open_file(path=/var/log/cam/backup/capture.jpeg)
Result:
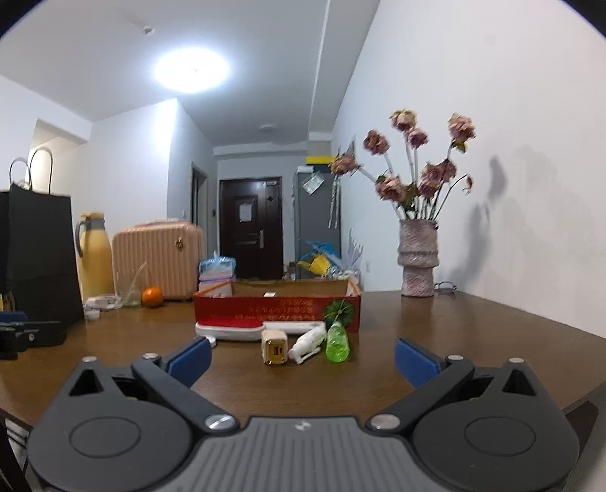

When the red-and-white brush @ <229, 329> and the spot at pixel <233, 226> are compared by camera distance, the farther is the spot at pixel <233, 226>.
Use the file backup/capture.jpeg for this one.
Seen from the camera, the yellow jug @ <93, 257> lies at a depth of 0.75 m.
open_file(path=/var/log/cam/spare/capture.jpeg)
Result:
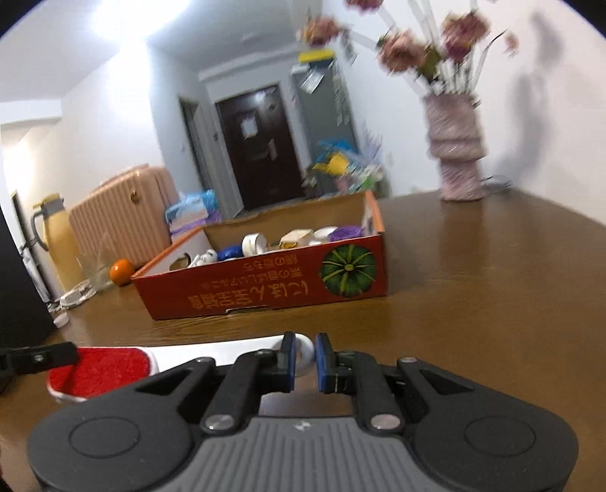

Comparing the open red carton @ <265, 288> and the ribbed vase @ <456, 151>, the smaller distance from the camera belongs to the open red carton.
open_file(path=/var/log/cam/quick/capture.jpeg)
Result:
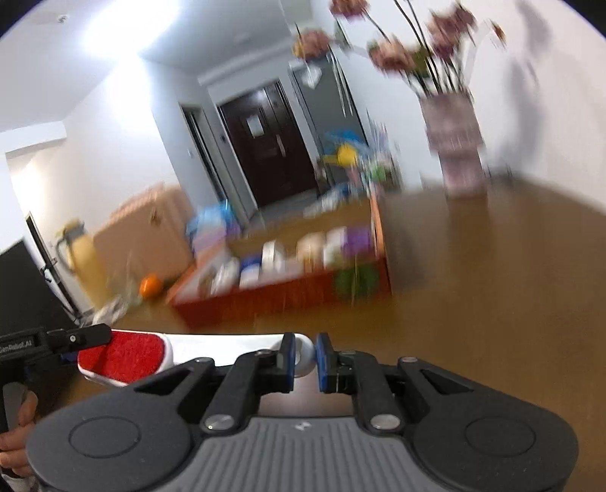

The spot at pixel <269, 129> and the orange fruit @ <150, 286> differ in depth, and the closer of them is the orange fruit @ <150, 286>.
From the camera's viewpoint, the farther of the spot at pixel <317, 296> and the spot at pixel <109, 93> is the spot at pixel <109, 93>.
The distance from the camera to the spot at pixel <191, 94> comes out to 3.31 m.
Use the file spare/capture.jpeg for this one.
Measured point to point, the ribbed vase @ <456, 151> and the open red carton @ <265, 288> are 0.47 m apart.
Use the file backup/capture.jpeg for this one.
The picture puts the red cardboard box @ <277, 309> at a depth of 0.51 m.
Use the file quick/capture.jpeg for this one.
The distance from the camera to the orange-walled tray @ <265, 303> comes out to 0.36 m.
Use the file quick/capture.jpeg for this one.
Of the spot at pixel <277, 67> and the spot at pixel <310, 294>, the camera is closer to the spot at pixel <310, 294>.
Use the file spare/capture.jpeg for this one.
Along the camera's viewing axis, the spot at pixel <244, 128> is 4.26 m out.
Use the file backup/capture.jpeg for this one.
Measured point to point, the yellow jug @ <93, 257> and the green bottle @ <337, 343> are 0.85 m apart.
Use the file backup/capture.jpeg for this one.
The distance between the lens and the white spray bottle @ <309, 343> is 0.40 m.
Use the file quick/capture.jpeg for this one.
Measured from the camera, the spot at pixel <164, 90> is 2.56 m away.
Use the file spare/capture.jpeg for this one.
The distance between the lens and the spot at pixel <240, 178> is 4.63 m.
